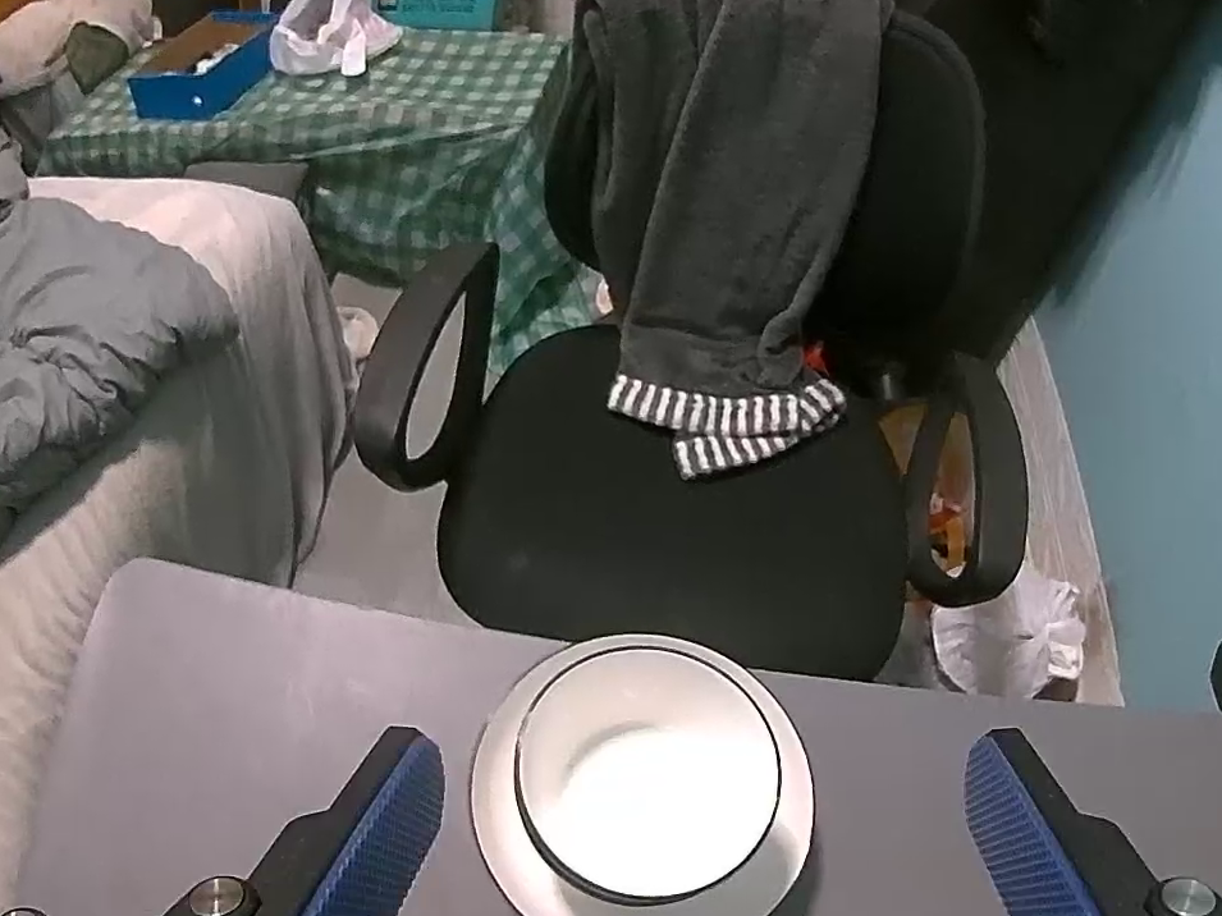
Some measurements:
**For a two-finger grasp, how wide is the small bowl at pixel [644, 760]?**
Roughly 10.8 centimetres.

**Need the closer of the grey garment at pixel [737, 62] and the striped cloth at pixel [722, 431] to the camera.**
That would be the grey garment.

